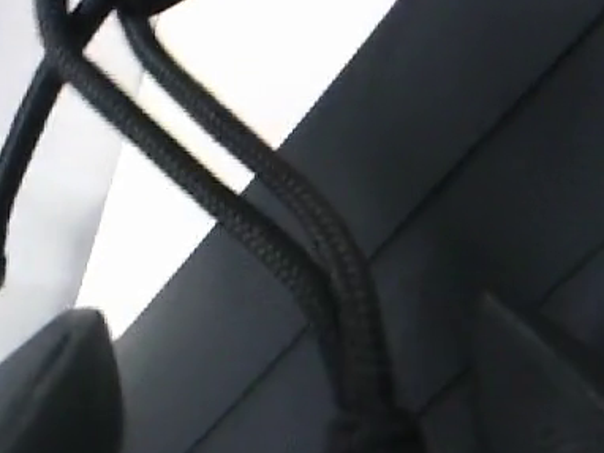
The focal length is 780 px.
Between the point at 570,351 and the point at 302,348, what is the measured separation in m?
0.095

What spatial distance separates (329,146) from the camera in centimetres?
20.7

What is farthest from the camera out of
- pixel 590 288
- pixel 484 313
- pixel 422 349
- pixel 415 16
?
pixel 415 16

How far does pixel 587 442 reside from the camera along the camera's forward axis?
3.15 inches

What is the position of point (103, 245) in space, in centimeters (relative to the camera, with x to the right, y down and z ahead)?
(-11.0, 1.0, 43.1)

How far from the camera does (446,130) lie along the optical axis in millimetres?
176

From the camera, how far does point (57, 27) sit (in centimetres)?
16.7

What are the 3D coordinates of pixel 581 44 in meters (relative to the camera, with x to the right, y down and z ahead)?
(0.055, -0.036, 0.155)

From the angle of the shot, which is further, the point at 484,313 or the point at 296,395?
the point at 296,395

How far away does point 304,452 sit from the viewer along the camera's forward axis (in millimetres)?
176

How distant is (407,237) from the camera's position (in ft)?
0.577

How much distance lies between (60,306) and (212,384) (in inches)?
9.89

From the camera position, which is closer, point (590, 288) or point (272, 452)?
point (590, 288)

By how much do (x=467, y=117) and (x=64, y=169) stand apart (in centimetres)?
31.0

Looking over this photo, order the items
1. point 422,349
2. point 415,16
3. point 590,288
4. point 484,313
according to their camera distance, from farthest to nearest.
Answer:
1. point 415,16
2. point 422,349
3. point 590,288
4. point 484,313

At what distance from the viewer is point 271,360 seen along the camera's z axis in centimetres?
19.3

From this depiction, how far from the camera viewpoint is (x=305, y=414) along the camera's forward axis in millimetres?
179

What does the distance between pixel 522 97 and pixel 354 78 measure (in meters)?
0.057

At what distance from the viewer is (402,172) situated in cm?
18.3

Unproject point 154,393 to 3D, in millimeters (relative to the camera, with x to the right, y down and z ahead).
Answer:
(-43, 48, 228)

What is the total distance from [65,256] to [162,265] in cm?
8.9

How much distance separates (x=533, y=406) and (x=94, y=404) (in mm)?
58

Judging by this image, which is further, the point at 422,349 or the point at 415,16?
the point at 415,16
